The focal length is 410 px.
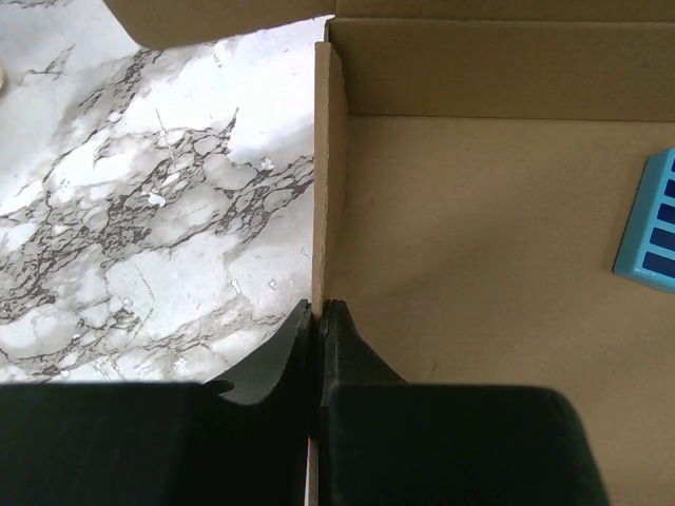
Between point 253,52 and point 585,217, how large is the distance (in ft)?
0.573

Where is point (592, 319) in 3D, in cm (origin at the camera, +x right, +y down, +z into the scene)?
(11.2, 2.7, 18.2)

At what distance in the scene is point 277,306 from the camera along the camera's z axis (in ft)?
0.628

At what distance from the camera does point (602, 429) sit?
180mm

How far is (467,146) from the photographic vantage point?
0.613ft

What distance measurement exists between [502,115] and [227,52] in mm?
135

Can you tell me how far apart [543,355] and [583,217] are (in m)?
0.064

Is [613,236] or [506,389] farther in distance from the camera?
[613,236]

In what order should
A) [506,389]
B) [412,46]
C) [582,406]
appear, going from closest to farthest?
[506,389] → [412,46] → [582,406]

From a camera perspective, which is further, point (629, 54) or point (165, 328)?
point (165, 328)

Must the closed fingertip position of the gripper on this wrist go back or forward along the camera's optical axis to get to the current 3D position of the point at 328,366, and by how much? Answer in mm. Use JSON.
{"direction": "back", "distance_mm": 62}

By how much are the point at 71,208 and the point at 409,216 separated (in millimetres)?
161

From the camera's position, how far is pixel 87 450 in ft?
0.098

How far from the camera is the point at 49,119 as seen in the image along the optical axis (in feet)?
0.660

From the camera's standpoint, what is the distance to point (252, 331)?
0.191 meters

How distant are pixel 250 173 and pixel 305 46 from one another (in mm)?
68

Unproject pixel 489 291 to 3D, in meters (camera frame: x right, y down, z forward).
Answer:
(0.066, 0.015, 0.184)

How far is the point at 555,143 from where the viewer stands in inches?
7.31

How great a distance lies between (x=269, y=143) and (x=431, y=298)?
10.5 centimetres

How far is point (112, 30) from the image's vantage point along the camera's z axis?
20.4cm

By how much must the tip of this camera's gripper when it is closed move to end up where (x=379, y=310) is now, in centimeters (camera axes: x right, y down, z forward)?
(2.4, 0.5, 3.7)

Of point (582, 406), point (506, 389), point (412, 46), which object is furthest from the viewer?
point (582, 406)

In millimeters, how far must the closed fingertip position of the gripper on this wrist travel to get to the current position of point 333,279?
38

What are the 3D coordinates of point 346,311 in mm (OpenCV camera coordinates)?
(2, 17, 131)

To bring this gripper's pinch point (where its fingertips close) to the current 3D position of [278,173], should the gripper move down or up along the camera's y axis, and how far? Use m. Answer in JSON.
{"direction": "up", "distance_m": 0.059}

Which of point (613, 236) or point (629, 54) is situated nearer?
point (629, 54)

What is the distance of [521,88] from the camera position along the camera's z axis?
0.539 ft
